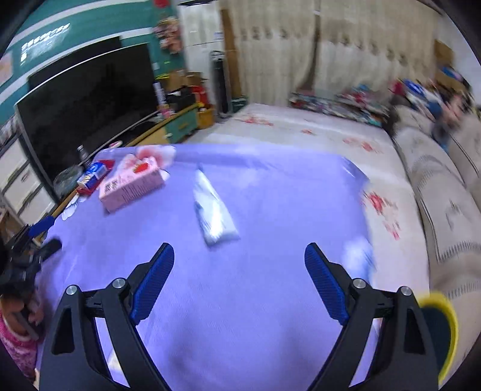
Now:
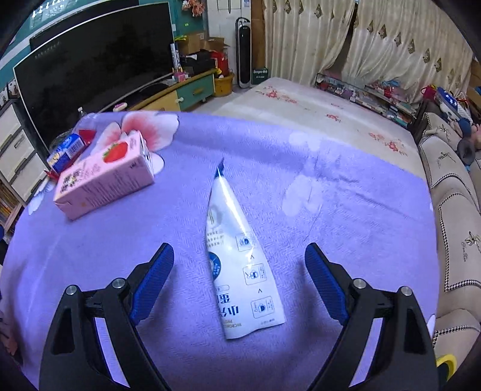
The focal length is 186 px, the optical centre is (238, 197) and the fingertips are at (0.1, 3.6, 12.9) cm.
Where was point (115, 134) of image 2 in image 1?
[131, 161]
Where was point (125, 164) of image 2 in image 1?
[149, 173]
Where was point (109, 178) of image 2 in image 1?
[139, 182]
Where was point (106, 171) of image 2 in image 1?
[137, 177]
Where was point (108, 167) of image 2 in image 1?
[138, 176]
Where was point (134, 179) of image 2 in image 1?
[154, 182]
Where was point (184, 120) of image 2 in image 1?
[179, 148]
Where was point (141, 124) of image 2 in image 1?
[150, 153]
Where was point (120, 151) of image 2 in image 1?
[144, 166]
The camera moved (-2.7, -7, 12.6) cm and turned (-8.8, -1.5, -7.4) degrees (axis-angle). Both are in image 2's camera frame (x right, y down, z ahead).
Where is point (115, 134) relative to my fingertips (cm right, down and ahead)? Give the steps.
Same point in image 1: (131, 161)
Lens distortion: too large to triangulate
Depth by eye ~ 23.0 cm
Right of the camera ~ -19.3 cm
Down from the camera ~ -9.8 cm
Offset = (right, down, depth) - fingertips = (-19.3, -9.8, 23.0) - (0.1, 3.6, 12.9) = (-19.4, -13.4, 10.1) cm
Between the fingers? no
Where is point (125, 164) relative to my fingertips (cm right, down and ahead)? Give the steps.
Same point in image 1: (149, 173)
Lens distortion: noticeable, but triangulation still works here
Without the rotation = (149, 173) rotated by (8.8, 1.5, 7.4) degrees = (158, 132)
Disparity in x = 158 - 125 = 33 px
Pixels from centre = 158 - 238 = -80 px
Depth = (focal length * move right - pixels from centre * move ahead) / disparity = (186 * (-2.7) - (-80) * 12.6) / 33 = (-502.2 - (-1008)) / 33 = 505.8 / 33 = 15.3 cm
Right of the camera ~ -10.9 cm
Down from the camera ~ -3.2 cm
Offset = (right, down, depth) - fingertips = (-10.9, -3.2, 15.3) - (0.1, 3.6, 12.9) = (-11.0, -6.8, 2.4) cm
Between the fingers? no
